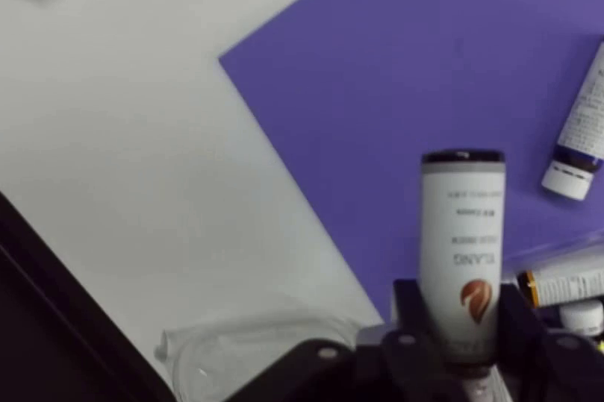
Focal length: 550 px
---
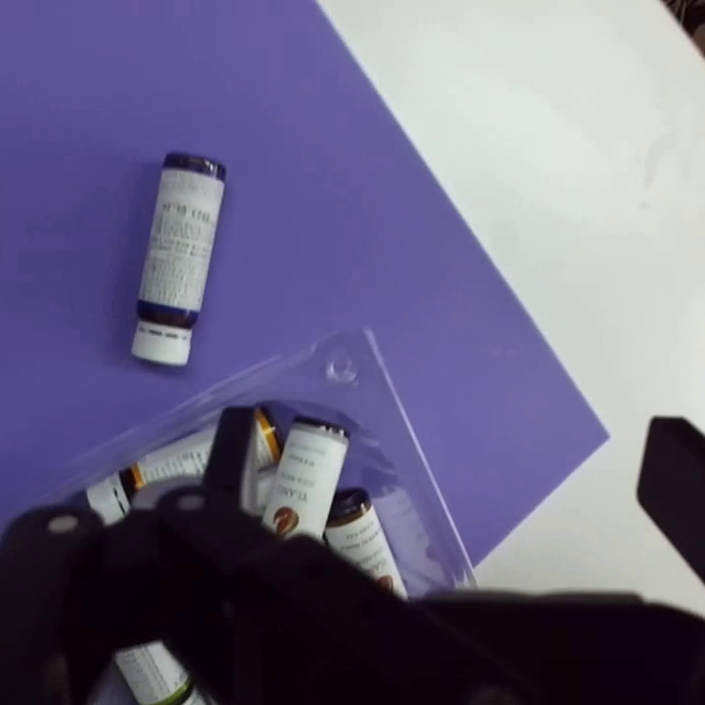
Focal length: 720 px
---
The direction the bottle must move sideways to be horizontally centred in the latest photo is right.
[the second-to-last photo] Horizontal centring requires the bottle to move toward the left.
